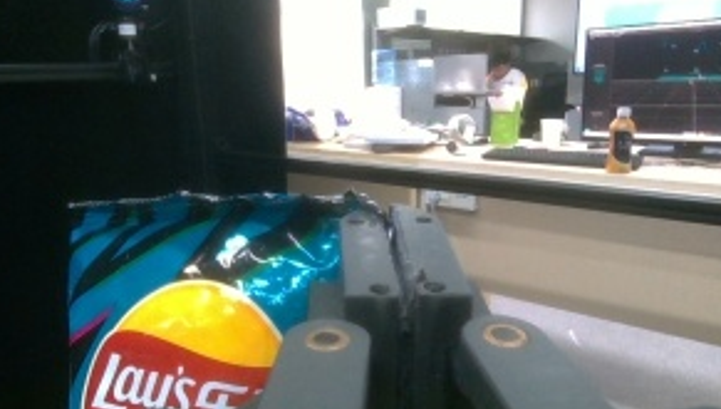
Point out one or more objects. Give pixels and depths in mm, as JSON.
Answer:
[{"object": "blue foil", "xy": [187, 325], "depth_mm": 130}]

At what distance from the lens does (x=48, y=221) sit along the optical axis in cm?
125.5

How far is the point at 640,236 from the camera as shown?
4.417ft

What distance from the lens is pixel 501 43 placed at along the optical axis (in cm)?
371.8

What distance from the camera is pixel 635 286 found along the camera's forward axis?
137.9 cm

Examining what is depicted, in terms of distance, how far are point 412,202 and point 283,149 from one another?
46.5cm

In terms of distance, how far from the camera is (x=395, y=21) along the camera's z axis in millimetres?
3473

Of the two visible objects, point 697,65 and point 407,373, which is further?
point 697,65

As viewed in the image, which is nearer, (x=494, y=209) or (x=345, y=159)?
(x=345, y=159)

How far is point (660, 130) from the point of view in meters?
1.630

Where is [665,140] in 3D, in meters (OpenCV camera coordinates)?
(0.888, -0.188, 1.612)

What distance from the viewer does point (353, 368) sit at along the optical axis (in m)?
0.066

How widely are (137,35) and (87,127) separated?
0.856ft

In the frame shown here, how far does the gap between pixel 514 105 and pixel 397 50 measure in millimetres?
1855

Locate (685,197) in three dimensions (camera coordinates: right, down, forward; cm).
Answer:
(53.4, -1.2, 90.9)

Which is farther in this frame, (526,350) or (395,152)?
(395,152)

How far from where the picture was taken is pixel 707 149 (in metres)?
1.575

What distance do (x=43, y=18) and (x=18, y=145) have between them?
11.80 inches
